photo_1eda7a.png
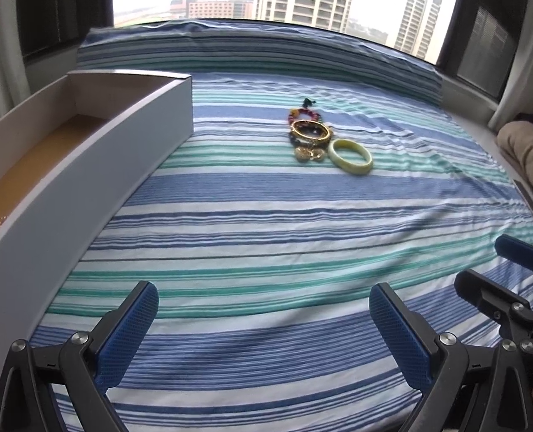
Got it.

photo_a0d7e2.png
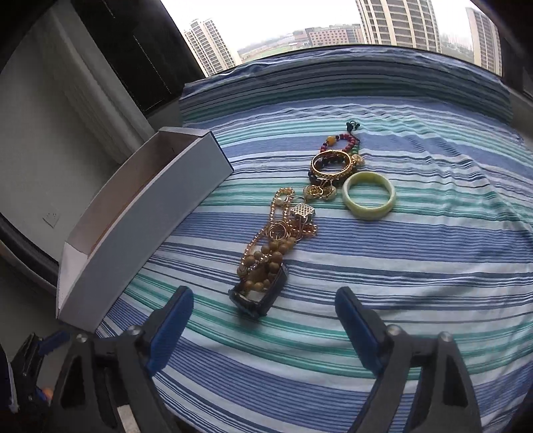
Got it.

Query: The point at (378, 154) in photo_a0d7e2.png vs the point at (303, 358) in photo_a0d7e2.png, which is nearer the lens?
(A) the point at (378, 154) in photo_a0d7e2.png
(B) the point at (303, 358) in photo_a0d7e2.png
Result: B
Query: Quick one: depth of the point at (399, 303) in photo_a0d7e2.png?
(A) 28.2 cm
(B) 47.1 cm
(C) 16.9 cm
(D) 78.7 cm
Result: C
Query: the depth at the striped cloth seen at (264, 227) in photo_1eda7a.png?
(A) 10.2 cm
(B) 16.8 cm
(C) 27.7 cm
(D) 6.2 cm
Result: C
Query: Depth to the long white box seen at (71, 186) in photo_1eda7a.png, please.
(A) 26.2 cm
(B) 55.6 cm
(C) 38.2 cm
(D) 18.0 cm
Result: D
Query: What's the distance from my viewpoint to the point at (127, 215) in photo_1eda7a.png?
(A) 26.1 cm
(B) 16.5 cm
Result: A
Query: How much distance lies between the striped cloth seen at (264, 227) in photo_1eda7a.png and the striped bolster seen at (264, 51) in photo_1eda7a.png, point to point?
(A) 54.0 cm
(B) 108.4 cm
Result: A
